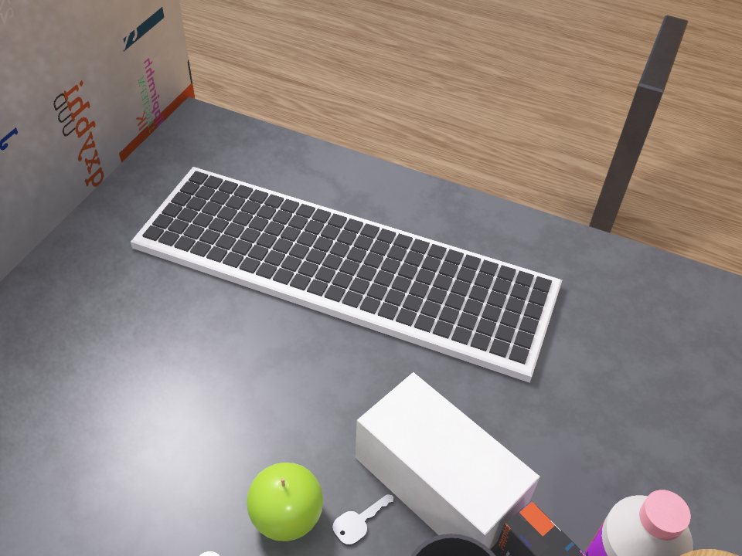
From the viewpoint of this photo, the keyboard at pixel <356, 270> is 32.1 inches away.
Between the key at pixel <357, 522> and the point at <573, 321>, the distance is 12.0 inches.
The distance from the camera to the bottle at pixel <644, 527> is 21.0 inches.
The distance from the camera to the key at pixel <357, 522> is 25.5 inches.
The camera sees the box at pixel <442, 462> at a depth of 24.4 inches.
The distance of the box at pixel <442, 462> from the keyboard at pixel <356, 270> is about 10.1 inches.
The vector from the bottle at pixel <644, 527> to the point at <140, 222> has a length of 23.5 inches.
